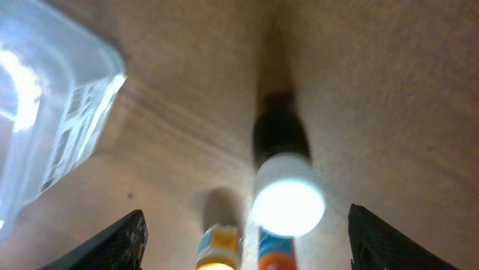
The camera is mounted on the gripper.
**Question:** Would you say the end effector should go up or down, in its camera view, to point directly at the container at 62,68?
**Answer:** up

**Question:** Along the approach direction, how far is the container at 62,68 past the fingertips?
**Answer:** 4.7cm

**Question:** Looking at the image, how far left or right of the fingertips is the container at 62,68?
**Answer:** 8.5cm left

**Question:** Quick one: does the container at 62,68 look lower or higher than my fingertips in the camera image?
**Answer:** higher

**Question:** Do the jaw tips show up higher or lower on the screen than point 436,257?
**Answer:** higher

